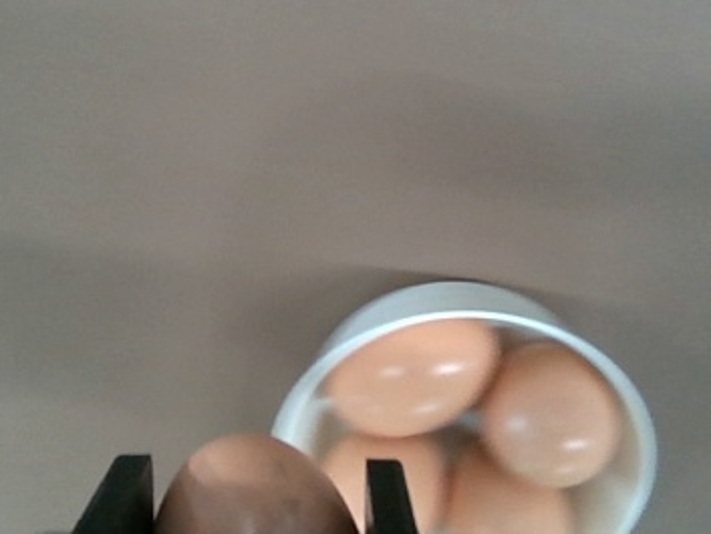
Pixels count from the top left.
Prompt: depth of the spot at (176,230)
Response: 272 mm.

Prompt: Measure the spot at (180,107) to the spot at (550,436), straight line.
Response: 162 mm.

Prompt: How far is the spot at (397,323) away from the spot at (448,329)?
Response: 18 mm.

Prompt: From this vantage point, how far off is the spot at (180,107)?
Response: 253 mm.

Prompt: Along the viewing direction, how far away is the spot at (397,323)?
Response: 247 mm.

